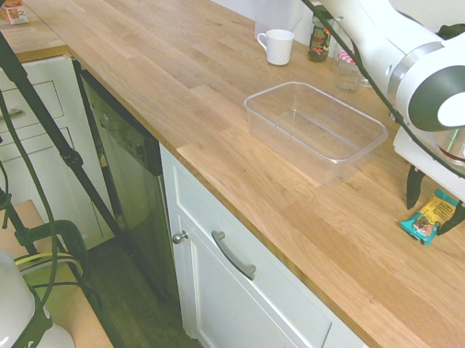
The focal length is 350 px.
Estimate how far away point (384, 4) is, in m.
0.420
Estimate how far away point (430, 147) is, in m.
0.536
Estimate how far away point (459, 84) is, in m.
0.362
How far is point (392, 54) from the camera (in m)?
0.419
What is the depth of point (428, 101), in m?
0.374
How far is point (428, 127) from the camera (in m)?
0.396
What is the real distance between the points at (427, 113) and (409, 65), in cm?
5.7
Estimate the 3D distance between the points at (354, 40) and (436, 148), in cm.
20.9
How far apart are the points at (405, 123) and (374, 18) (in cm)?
19.6
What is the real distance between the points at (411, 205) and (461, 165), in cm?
15.1
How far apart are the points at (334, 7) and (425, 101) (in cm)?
14.4
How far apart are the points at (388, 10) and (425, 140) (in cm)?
21.0
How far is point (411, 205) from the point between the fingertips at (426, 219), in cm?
3.5
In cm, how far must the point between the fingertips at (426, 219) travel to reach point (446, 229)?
4.6
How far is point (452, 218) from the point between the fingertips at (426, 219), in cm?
6.5
